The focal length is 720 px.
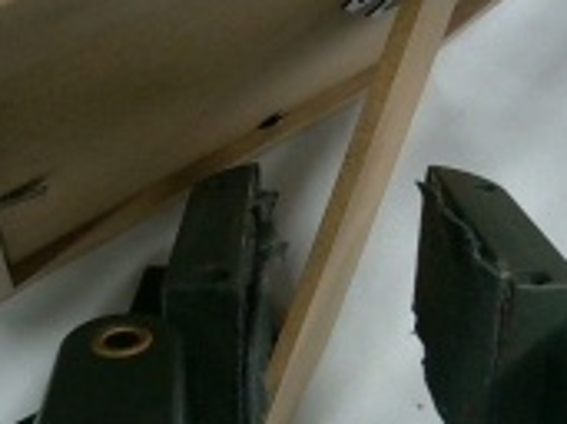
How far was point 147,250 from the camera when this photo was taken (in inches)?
5.69

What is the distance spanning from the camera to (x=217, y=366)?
0.235 ft

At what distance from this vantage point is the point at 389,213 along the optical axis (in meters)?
0.160

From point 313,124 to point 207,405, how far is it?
0.105 metres

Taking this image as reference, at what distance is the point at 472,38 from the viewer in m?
0.189

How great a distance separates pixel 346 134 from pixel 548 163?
0.048 m

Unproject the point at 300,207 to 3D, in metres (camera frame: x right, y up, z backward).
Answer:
(0.004, 0.001, -0.158)

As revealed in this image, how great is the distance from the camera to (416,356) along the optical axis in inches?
5.63

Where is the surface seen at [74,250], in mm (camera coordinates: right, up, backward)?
(-40, -7, -138)

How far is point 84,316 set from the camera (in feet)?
0.459

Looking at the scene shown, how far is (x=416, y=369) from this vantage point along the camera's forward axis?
14.2 centimetres

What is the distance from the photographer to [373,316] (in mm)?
147

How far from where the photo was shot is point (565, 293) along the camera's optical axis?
0.222ft

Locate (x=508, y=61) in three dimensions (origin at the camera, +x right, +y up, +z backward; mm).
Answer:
(58, 39, -186)
